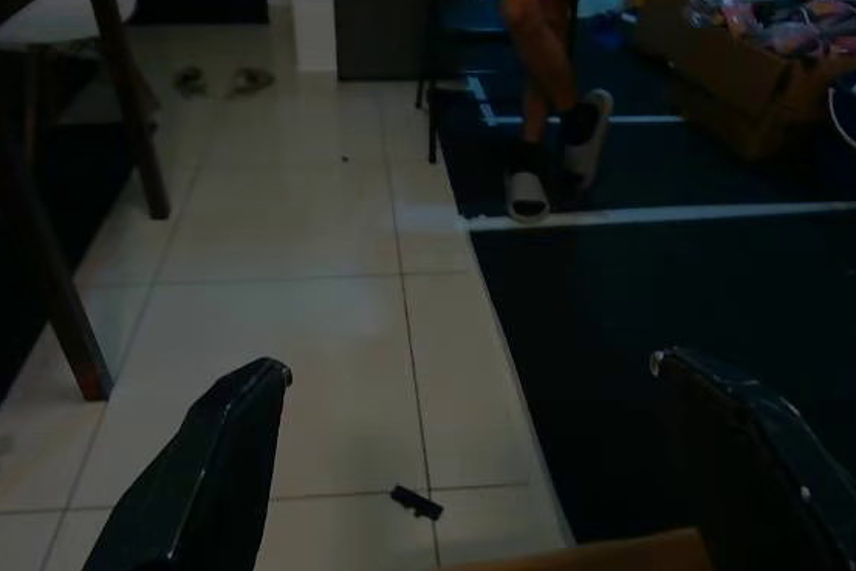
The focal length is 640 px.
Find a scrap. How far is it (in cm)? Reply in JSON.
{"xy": [415, 502], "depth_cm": 89.9}
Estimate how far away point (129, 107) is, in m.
1.290
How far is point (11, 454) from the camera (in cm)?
94.4
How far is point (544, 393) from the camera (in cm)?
106.3
